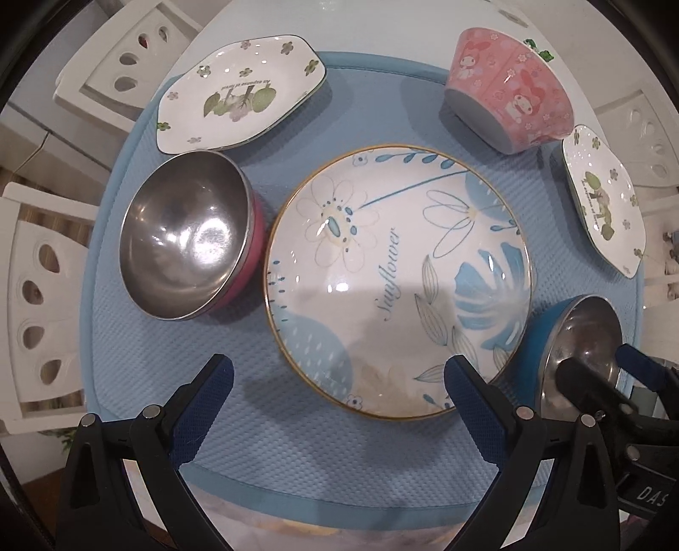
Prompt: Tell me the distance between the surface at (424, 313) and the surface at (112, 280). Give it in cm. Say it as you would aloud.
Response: Thirty-five centimetres.

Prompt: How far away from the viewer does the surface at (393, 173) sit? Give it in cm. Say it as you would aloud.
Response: Twenty-two centimetres.

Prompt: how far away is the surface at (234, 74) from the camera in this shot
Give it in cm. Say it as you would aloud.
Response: Twenty-four centimetres.

